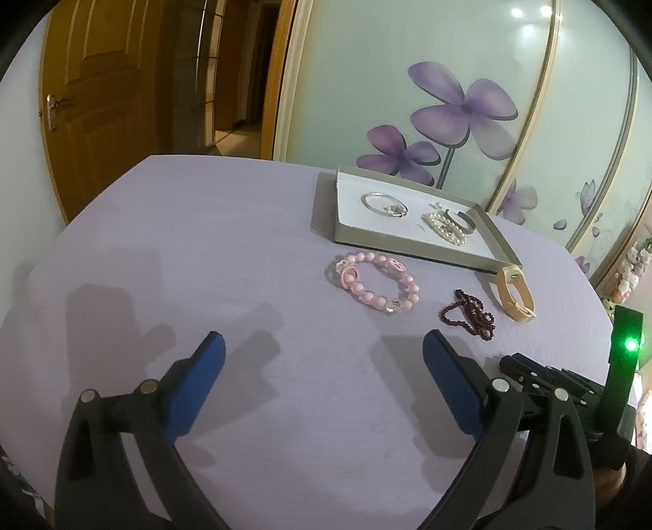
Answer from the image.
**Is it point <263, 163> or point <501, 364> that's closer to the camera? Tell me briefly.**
Point <501, 364>, I think.

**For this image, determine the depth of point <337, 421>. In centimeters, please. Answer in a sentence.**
Its depth is about 15.2 cm.

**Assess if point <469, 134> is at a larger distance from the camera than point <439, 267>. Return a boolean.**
true

